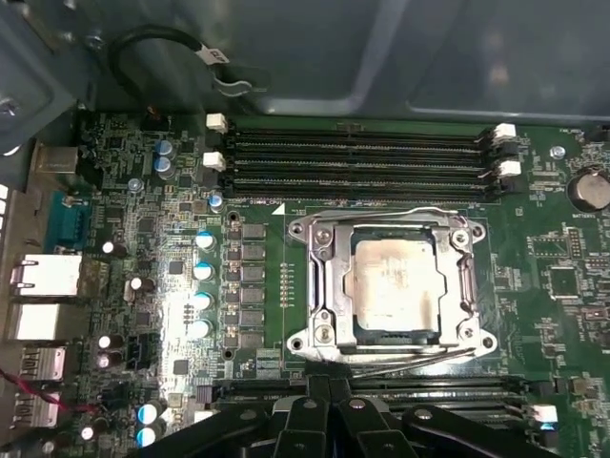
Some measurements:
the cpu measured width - 5.0 cm.
